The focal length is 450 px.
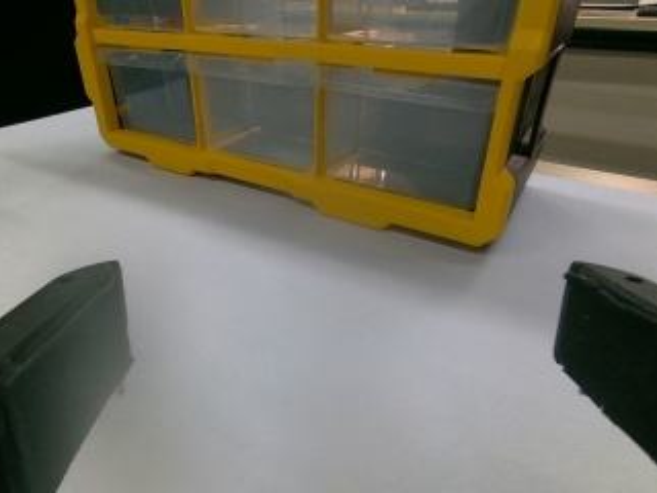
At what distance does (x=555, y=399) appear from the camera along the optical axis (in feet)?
0.64

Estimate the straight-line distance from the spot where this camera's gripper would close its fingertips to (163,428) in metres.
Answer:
0.11

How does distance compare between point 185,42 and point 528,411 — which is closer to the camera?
point 528,411

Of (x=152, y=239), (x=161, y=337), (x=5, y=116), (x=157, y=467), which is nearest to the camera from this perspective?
(x=157, y=467)

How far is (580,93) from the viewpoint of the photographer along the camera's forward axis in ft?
2.36

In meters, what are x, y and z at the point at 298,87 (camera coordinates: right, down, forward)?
(-0.022, -0.114, 0.317)

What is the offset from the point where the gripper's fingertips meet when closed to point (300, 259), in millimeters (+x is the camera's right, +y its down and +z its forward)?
(-20, 0, 172)

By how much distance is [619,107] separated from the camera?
0.70 m

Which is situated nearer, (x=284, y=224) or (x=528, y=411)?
(x=528, y=411)

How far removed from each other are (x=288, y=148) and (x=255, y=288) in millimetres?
136

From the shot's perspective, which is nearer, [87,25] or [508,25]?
[508,25]

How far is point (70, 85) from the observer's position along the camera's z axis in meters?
0.89

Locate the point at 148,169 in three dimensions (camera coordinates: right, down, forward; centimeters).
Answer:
(-16.8, -7.2, 40.7)

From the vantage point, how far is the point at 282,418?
0.18 m

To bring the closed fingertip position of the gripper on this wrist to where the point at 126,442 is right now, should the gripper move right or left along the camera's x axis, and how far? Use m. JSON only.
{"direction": "left", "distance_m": 0.081}

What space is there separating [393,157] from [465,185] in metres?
0.05

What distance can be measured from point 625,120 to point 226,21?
0.65m

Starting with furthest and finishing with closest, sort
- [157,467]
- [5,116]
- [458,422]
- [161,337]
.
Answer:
[5,116]
[161,337]
[458,422]
[157,467]

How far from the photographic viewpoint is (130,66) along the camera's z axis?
1.246 ft

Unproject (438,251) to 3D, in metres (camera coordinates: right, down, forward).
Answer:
(0.071, 0.003, 0.298)

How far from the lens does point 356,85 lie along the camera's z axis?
28.5 centimetres

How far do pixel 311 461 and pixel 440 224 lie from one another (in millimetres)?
177

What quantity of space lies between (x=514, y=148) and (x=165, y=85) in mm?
286

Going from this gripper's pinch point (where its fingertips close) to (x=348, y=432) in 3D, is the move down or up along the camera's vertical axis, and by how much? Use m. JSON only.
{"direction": "down", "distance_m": 0.066}

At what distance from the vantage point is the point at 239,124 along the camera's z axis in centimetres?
36.1

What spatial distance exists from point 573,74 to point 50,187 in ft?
2.43

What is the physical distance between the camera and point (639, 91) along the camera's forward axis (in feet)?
2.24
